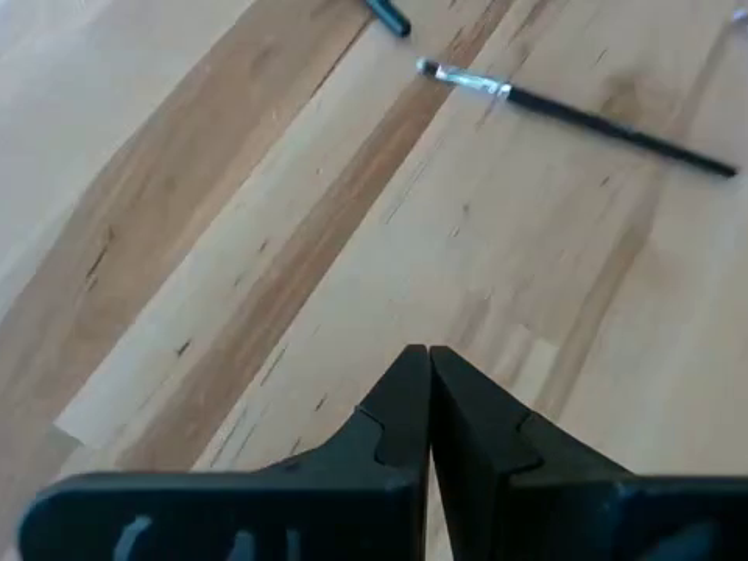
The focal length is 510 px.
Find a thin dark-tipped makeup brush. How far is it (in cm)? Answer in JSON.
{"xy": [441, 72], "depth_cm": 20.6}
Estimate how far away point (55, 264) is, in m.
0.168
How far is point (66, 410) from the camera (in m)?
0.158
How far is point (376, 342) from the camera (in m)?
0.177
